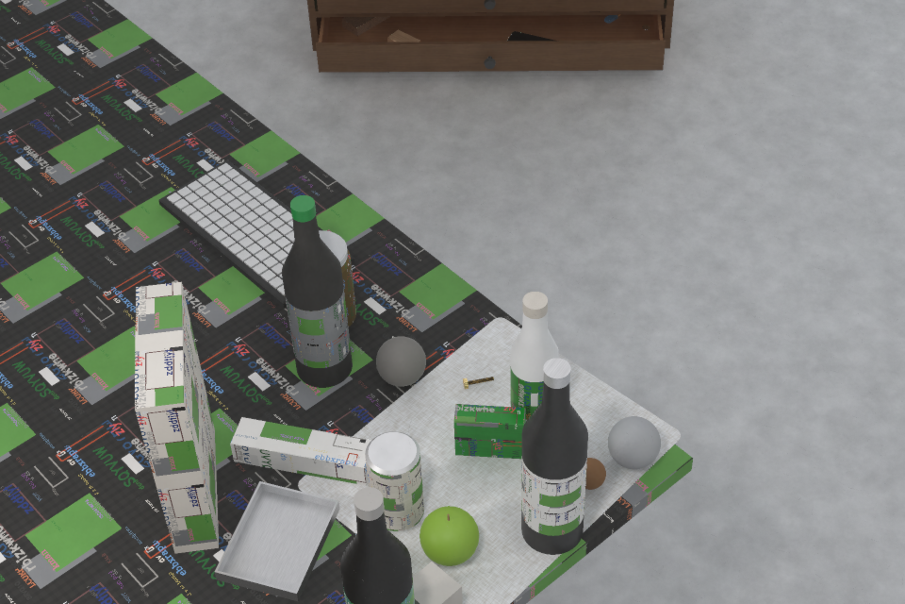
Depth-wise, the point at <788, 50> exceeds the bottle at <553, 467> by 202cm.
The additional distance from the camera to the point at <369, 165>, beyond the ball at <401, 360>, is 151cm.
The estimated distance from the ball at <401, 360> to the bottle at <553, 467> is 34cm.
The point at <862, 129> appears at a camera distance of 358cm.
